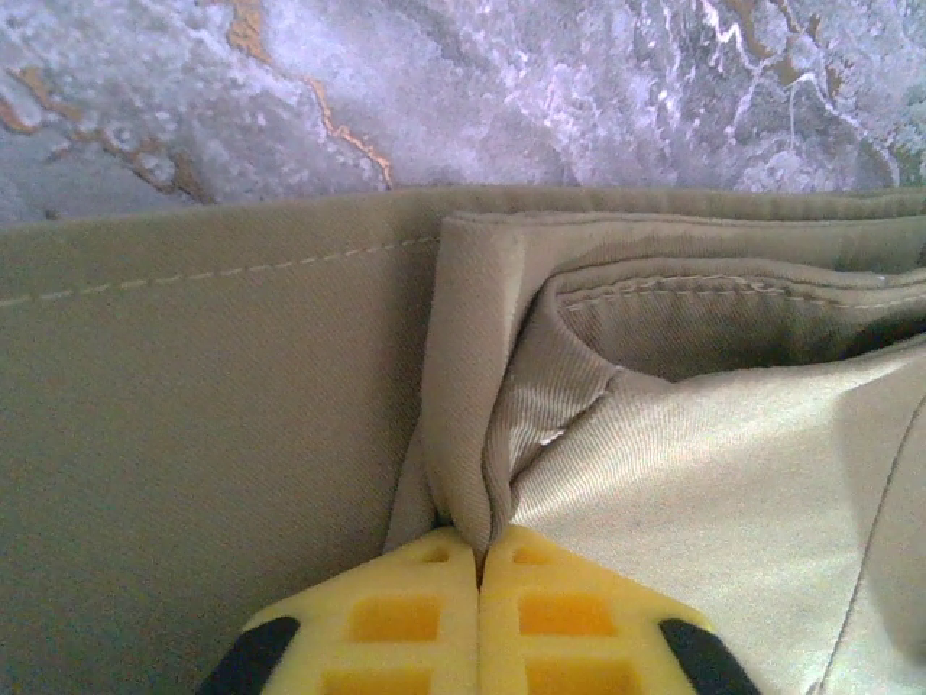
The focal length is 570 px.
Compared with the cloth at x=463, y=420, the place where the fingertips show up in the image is lower.
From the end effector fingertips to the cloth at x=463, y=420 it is 1 in.
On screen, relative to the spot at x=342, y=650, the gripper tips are higher.
